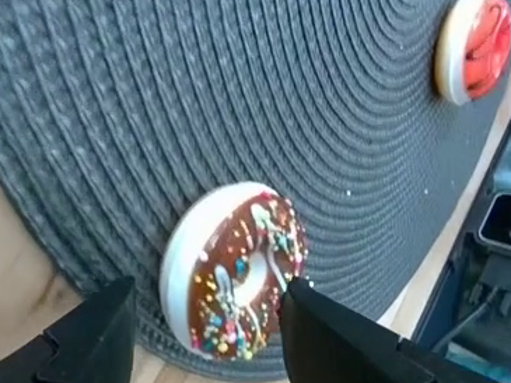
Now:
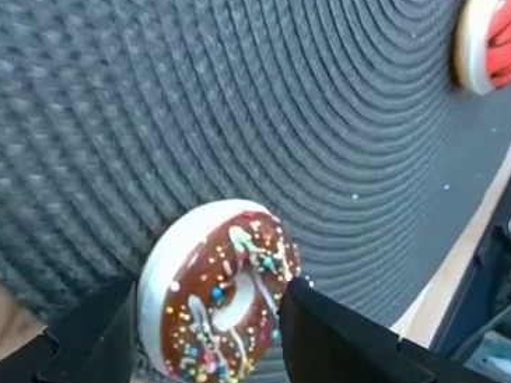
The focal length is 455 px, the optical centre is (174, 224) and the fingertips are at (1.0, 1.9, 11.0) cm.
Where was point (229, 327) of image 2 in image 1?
[245, 303]
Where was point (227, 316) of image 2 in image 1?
[244, 291]
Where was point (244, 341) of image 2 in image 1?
[258, 317]
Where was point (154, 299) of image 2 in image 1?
[182, 271]
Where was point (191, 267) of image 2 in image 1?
[218, 239]
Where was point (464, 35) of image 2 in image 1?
[444, 49]
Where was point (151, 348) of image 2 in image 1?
[178, 318]
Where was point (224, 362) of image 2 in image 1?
[242, 334]
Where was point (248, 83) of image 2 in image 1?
[262, 78]
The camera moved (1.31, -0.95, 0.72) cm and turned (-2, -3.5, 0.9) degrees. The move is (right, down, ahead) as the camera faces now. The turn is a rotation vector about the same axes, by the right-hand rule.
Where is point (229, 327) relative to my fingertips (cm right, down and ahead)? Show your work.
Match in image 1: (245, 303)
Lens distortion: small
With the camera's turn undone = (245, 303) rotated by (2, 3.5, -0.9) degrees = (274, 286)
Shift in x = 274 - 229 = 45 px
Pixels from centre = 274 - 174 = 100 px
Depth = (focal length · move right - pixels from centre · move ahead) / shift = (455 · 1.31 - 100 · 0.72) / 45 = (596.05 - 72) / 45 = 524.05 / 45 = 11.6 cm
Right of the camera = (x - centre x) · depth / focal length = (229 - 174) · 11.6 / 455 = 1.4 cm
Down from the camera = (y - centre y) · depth / focal length = (327 - 224) · 11.6 / 455 = 2.6 cm
Offset = (right, down, depth) - fingertips = (1.4, 2.6, 11.6) - (1.0, 1.9, 11.0) = (0.4, 0.7, 0.6) cm
Would the fingertips close on that exact spot? yes
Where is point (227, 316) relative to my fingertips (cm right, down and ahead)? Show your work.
Match in image 1: (244, 291)
Lens distortion: small
With the camera's turn undone = (244, 291) rotated by (2, 3.5, -0.9) degrees = (273, 274)
Shift in x = 273 - 227 = 46 px
Pixels from centre = 273 - 174 = 99 px
Depth = (focal length · move right - pixels from centre · move ahead) / shift = (455 · 1.31 - 99 · 0.72) / 46 = (596.05 - 71.28) / 46 = 524.77 / 46 = 11.4 cm
Right of the camera = (x - centre x) · depth / focal length = (227 - 174) · 11.4 / 455 = 1.3 cm
Down from the camera = (y - centre y) · depth / focal length = (316 - 224) · 11.4 / 455 = 2.3 cm
Offset = (right, down, depth) - fingertips = (1.3, 2.3, 11.4) - (1.0, 1.9, 11.0) = (0.3, 0.4, 0.4) cm
Would the fingertips close on that exact spot? yes
